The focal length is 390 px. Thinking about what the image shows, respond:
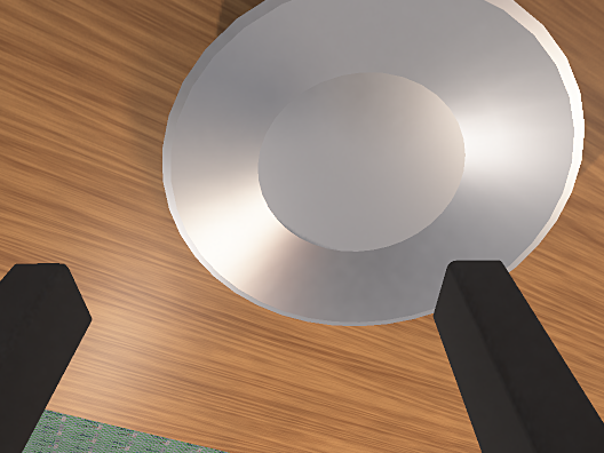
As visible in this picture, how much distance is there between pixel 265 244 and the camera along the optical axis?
0.18m

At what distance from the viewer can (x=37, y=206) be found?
0.589 feet

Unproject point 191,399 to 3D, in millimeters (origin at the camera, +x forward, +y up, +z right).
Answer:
(285, -124, -79)

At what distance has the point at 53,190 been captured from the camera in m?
0.17

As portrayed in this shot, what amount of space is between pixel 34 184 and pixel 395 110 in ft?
0.51

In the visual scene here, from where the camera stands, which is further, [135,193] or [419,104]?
[135,193]

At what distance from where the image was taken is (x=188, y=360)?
10.02 inches

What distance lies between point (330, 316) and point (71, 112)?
0.462 ft

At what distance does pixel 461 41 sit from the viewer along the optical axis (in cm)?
11.9

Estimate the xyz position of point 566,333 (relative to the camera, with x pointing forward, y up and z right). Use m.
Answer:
(0.230, -0.061, 0.152)

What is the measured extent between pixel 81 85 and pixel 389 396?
0.847ft

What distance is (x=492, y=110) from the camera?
13.7 cm

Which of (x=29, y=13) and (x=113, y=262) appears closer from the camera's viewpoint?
(x=29, y=13)

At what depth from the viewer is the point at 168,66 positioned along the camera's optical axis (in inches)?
5.49

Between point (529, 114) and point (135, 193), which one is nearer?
point (529, 114)

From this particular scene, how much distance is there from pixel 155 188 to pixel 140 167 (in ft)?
0.04

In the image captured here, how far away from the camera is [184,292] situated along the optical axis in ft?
0.70

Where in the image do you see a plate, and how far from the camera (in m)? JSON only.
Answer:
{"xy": [371, 143], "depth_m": 0.153}
